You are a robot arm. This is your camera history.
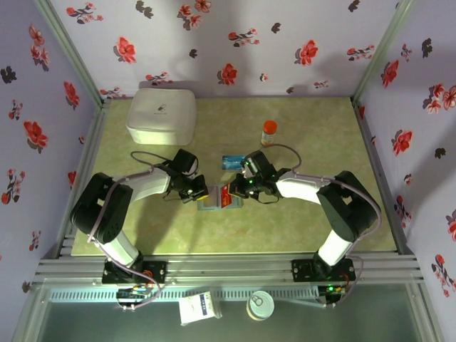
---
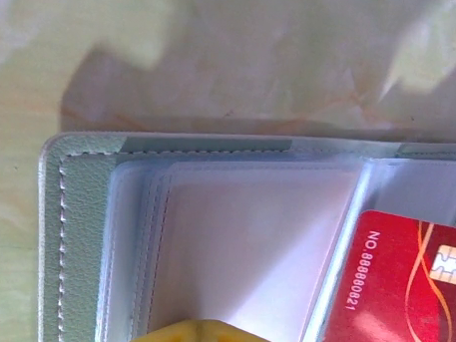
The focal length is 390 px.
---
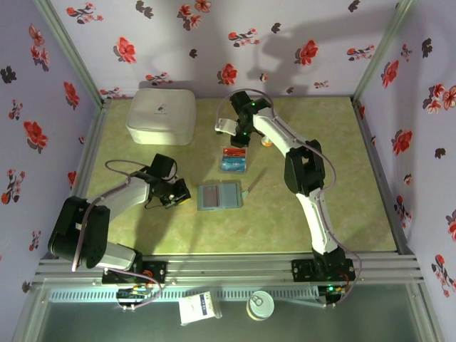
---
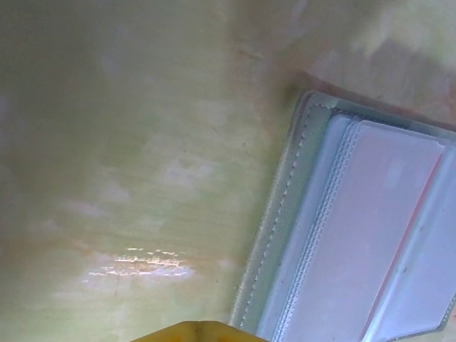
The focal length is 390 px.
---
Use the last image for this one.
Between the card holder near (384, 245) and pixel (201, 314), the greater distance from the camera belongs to the card holder near (384, 245).
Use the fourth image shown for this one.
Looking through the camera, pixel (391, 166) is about 13.7 centimeters away.
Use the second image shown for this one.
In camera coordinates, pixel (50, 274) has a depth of 6.9 centimeters.
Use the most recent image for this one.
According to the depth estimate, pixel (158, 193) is 10.3 centimeters from the camera.
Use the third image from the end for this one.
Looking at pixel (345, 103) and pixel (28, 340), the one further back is pixel (345, 103).
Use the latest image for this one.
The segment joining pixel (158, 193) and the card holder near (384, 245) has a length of 9.5 centimeters.
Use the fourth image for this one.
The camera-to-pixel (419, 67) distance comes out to 14.5 centimeters.
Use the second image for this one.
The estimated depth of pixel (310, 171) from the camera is 10.1 centimeters.
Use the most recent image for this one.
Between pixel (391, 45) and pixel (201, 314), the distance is 10.7 centimeters.
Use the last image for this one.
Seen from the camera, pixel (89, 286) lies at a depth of 10.0 centimeters.
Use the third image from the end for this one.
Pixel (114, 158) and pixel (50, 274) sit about 2.5 centimeters from each other.
